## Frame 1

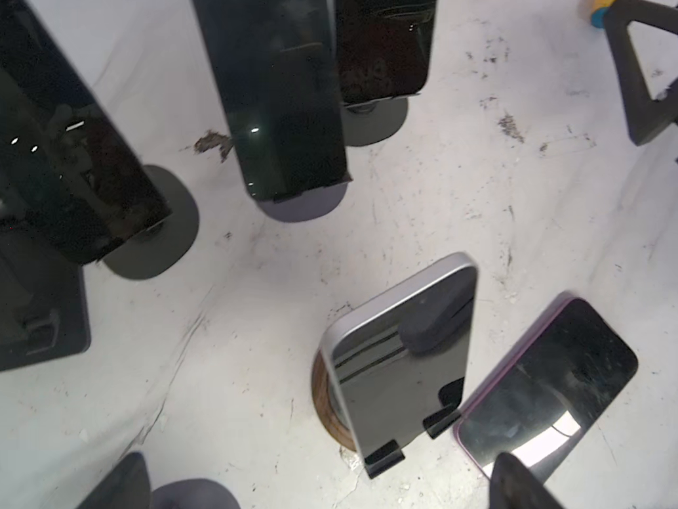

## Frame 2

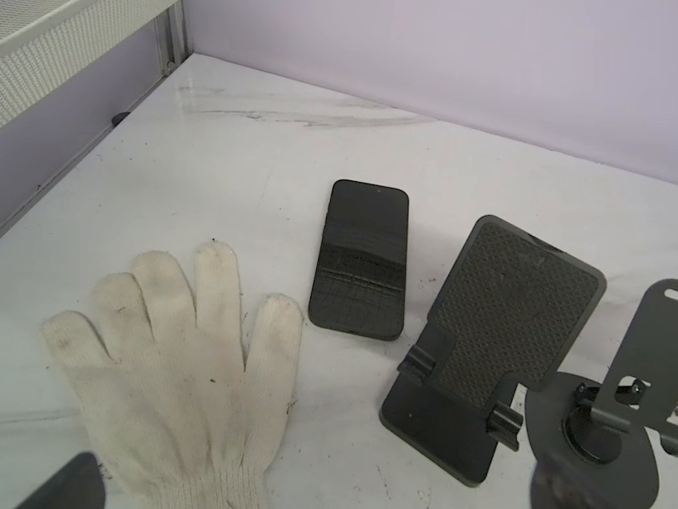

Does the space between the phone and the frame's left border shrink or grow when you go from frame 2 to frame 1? grow
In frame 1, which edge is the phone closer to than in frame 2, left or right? right
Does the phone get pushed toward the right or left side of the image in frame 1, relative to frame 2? right
